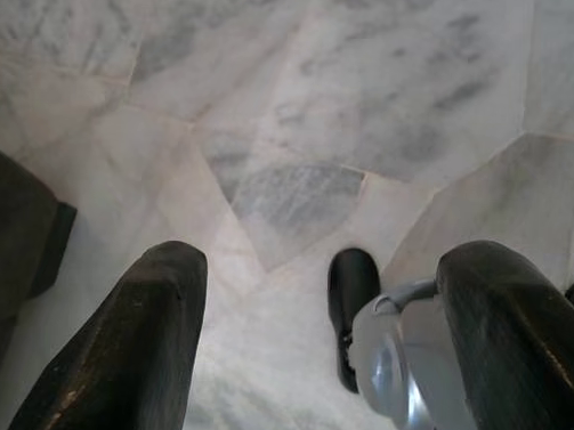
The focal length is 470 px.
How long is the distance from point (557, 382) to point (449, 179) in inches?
23.31

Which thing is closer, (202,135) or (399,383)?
(399,383)

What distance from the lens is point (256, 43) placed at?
646 millimetres

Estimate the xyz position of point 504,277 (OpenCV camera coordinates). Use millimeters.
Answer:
(37, 11, 78)

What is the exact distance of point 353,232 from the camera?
2.056 feet

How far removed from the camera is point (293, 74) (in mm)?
640

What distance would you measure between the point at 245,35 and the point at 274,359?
45.1cm

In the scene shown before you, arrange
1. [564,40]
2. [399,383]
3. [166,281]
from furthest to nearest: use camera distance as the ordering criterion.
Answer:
[564,40] → [399,383] → [166,281]

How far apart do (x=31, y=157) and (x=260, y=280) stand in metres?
0.38

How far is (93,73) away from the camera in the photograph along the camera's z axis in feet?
2.19

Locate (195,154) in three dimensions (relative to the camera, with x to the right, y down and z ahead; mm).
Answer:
(-128, -84, 650)

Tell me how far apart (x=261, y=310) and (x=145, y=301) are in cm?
57.5

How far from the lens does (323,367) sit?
0.62 metres

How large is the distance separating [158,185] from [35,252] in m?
0.18

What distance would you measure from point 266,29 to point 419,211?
1.074 ft

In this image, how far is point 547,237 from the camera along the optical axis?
60.6 cm

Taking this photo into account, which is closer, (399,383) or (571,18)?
(399,383)

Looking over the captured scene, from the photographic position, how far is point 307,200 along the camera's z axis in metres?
0.63

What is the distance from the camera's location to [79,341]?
64 mm

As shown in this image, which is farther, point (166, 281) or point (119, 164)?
point (119, 164)

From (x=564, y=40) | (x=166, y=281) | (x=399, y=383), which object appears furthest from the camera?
(x=564, y=40)

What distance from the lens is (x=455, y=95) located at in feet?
2.04

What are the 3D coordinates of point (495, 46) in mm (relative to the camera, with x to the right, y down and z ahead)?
(279, -226, 619)
